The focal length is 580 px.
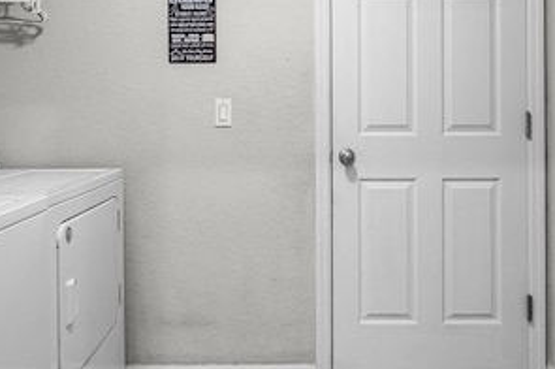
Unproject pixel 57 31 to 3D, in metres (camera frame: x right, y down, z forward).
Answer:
(-0.93, -0.65, 2.38)

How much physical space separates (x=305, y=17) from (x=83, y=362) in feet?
5.03

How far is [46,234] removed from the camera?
5.33ft

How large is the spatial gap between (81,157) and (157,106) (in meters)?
0.38

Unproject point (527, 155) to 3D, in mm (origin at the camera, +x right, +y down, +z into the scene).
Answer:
(1063, -132, 2466)

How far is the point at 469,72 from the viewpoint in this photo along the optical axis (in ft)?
7.94

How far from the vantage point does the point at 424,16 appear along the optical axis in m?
2.38

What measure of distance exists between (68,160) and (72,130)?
0.42 ft

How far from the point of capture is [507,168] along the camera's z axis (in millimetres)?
2475

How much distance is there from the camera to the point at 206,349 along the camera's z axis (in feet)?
8.42

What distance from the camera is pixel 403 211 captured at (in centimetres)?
251

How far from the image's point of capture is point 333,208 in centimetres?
250

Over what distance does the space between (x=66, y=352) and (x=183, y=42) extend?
49.8 inches

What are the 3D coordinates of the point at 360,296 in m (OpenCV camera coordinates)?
(0.35, 0.46, 2.55)

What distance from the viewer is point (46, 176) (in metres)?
2.11

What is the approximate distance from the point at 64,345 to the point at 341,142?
4.28ft

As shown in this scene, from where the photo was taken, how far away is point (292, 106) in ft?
8.02

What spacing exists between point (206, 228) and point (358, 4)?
3.78 feet
